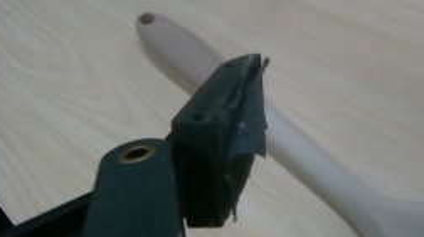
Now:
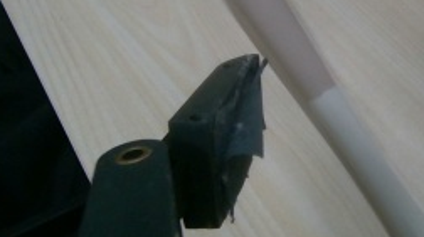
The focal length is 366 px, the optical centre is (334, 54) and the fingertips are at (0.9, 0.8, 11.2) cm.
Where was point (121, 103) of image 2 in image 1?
[64, 173]
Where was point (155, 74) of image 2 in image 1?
[96, 140]
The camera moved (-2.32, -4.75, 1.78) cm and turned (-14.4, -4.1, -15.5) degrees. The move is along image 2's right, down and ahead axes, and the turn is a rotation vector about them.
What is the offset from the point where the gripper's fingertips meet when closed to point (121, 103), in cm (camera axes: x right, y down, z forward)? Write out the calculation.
Match in image 1: (64, 173)
Lens distortion: small
With the camera's turn undone = (64, 173) rotated by (14.4, 4.1, 15.5) degrees = (100, 8)
Disparity in y = 8 − 103 = -95 px
Pixels from centre = 8 − 54 = -46 px
Depth = (focal length × move down − pixels from centre × move ahead) / disparity = (366 × (-4.75) − (-46) × 1.78) / (-95) = (-1738.5 − (-81.88)) / (-95) = -1656.62 / (-95) = 17.4 cm
Right of the camera = (x − centre x) × depth / focal length = (121 − 334) × 17.4 / 366 = -10.1 cm
Down from the camera = (y − centre y) × depth / focal length = (103 − 54) × 17.4 / 366 = 2.3 cm
From the fingertips = (right, down, depth) − fingertips = (-10.1, 2.3, 17.4) − (0.9, 0.8, 11.2) = (-11.0, 1.5, 6.2) cm
Would the fingertips close on that exact spot? no
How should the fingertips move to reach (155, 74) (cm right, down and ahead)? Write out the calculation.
Match in image 1: (96, 140)
Lens distortion: small
With the camera's turn undone = (96, 140) rotated by (14.4, 4.1, 15.5) degrees = (131, -14)
Disparity in y = -14 − 74 = -88 px
Pixels from centre = -14 − 54 = -68 px
Depth = (focal length × move down − pixels from centre × move ahead) / disparity = (366 × (-4.75) − (-68) × 1.78) / (-88) = (-1738.5 − (-121.04)) / (-88) = -1617.46 / (-88) = 18.4 cm
Right of the camera = (x − centre x) × depth / focal length = (155 − 334) × 18.4 / 366 = -9.0 cm
Down from the camera = (y − centre y) × depth / focal length = (74 − 54) × 18.4 / 366 = 1.0 cm
From the fingertips = (right, down, depth) − fingertips = (-9.0, 1.0, 18.4) − (0.9, 0.8, 11.2) = (-9.9, 0.2, 7.2) cm
Would the fingertips close on that exact spot? no
